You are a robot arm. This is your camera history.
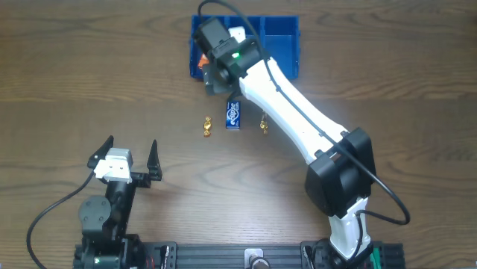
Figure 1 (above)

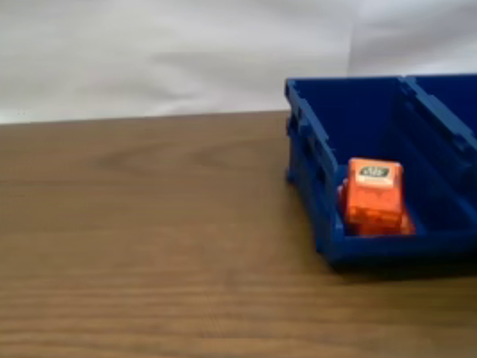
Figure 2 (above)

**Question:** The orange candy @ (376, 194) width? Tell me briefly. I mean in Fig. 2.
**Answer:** Something like 4.1 cm.

